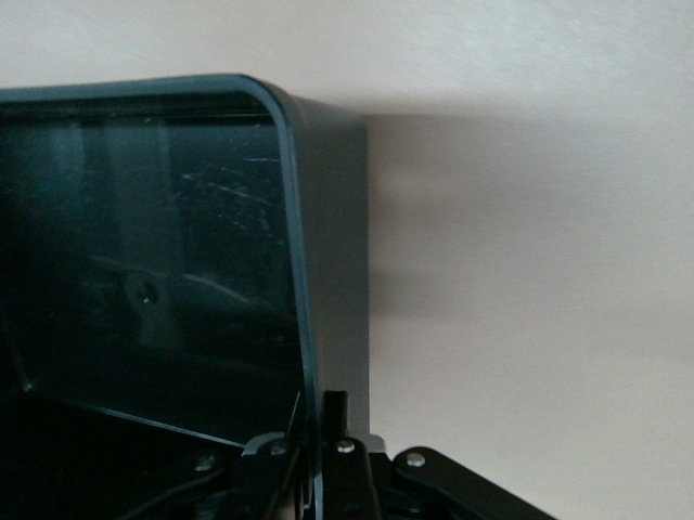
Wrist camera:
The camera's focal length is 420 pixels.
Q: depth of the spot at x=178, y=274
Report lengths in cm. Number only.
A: 23.8
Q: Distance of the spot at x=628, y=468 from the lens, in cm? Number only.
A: 28.9
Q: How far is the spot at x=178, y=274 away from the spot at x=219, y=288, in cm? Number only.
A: 2.6
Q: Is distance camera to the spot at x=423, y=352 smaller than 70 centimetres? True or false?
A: true
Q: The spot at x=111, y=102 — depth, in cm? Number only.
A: 13.8
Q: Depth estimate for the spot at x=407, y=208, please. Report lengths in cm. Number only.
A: 25.4
